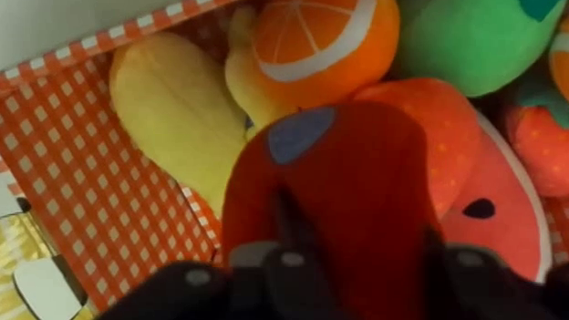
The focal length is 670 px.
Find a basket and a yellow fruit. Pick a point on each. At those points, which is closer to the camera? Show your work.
Basket: at (193, 6), depth: about 20.9 cm
Yellow fruit: at (176, 107), depth: about 27.8 cm
Comparison: 20.9 < 27.8
Closer to the camera: basket
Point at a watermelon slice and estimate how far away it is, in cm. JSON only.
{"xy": [499, 215], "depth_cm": 26.3}
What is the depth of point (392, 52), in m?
0.24
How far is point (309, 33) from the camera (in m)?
0.23
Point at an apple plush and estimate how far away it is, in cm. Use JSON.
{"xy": [348, 171], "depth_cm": 15.7}
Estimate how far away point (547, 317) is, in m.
0.10
